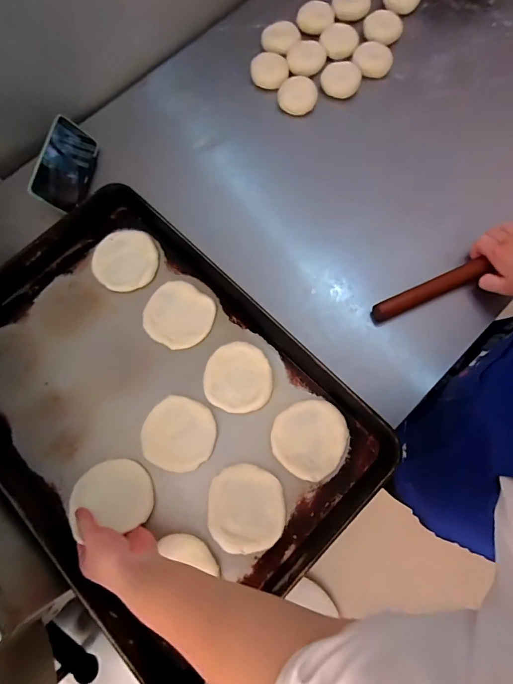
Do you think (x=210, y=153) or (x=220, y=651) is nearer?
(x=220, y=651)

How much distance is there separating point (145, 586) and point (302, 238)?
2.318 ft

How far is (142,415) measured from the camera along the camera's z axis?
1.796ft

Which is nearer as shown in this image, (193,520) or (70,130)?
(193,520)

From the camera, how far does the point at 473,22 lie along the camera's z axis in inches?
29.34

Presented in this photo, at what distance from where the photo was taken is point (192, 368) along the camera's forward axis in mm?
566

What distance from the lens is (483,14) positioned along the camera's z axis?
0.75 metres

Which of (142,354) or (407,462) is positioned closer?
(142,354)

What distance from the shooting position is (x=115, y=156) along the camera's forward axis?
711 millimetres

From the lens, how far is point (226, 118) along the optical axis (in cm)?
69.9

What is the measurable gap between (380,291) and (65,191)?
683mm

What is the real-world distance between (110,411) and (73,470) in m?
0.09

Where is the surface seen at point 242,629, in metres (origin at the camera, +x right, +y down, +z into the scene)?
(-0.012, 0.256, 0.333)

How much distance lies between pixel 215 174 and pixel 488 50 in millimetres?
585

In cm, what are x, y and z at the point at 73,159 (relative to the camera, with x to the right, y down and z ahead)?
(-32.2, -32.1, 65.8)

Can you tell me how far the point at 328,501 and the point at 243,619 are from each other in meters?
0.19

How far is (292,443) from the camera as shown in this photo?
0.51m

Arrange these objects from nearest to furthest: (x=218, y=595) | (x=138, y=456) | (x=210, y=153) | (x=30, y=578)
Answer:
(x=218, y=595) < (x=30, y=578) < (x=138, y=456) < (x=210, y=153)

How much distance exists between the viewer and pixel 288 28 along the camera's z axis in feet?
2.36

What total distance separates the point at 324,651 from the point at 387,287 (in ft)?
2.50

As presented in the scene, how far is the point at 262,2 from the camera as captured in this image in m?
0.79

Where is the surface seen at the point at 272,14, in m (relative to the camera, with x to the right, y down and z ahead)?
(0.033, -0.680, 0.777)

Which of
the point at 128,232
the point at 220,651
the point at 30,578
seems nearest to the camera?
the point at 220,651
